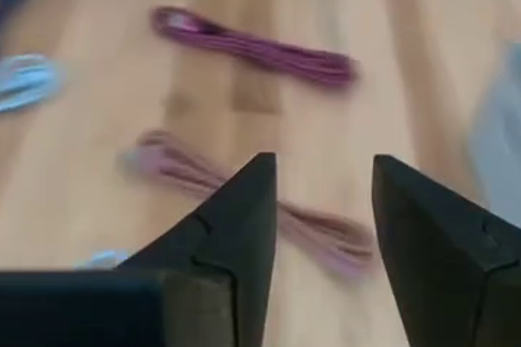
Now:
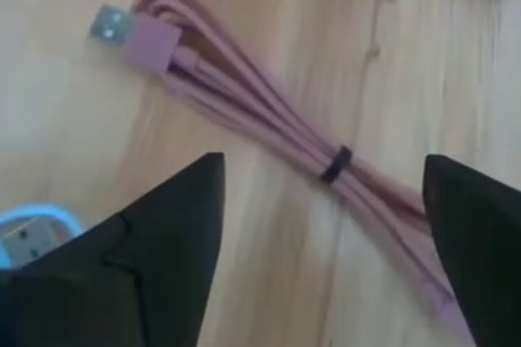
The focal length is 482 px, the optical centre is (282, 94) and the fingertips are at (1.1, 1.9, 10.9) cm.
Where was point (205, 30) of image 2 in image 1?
[177, 147]
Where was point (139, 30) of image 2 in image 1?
[142, 154]
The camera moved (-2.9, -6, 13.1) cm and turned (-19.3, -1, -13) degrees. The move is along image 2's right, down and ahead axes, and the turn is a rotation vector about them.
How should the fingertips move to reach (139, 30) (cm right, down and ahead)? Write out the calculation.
Match in image 1: (142, 154)
Lens distortion: small
With the camera's turn undone = (142, 154) rotated by (19.3, 1, 13) degrees = (156, -42)
Shift in y = -42 - 30 = -72 px
Pixels from centre = -42 - 94 = -136 px
Depth = (focal length * move down - pixels from centre * move ahead) / shift = (482 * (-6) - (-136) * 13.1) / (-72) = (-2892 - (-1781.6)) / (-72) = -1110.4 / (-72) = 15.4 cm
Right of the camera = (x - centre x) * depth / focal length = (139 - 282) * 15.4 / 482 = -4.6 cm
Down from the camera = (y - centre y) * depth / focal length = (30 - 94) * 15.4 / 482 = -2.0 cm
Offset = (right, down, depth) - fingertips = (-4.6, -2.0, 15.4) - (1.1, 1.9, 10.9) = (-5.7, -3.9, 4.5) cm
Between the fingers? no
